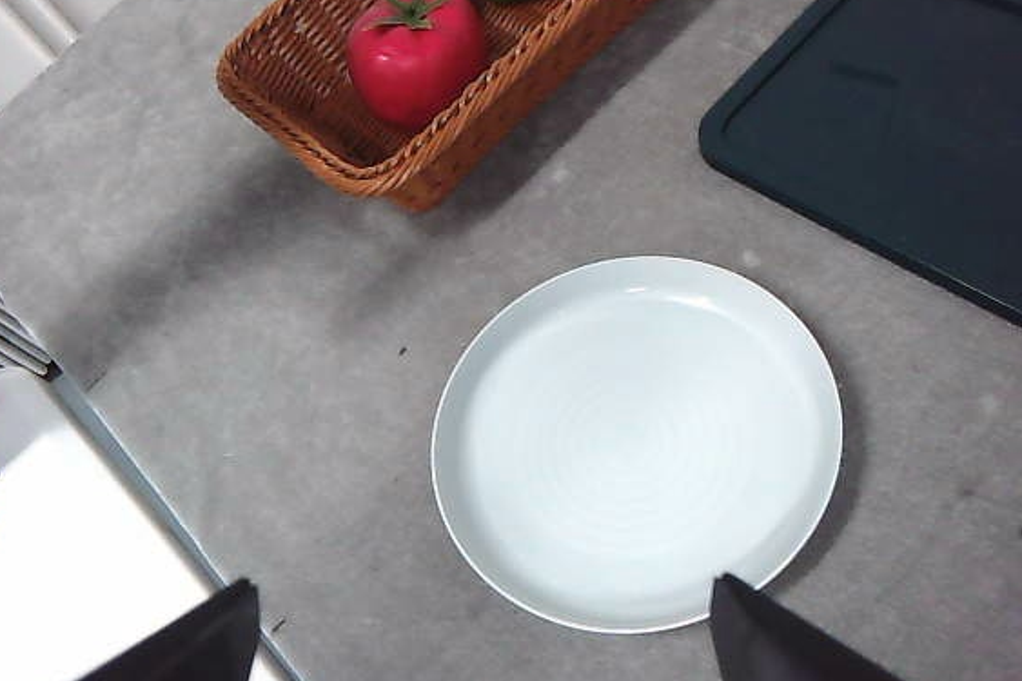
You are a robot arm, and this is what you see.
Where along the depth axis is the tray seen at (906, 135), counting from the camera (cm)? About 40.5 cm.
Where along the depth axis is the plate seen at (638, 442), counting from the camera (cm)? About 38.4 cm.
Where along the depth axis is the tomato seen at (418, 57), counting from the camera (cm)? About 46.8 cm.
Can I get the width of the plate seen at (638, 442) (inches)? About 7.3 in.
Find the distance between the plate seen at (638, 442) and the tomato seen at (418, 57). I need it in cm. About 25.6 cm.
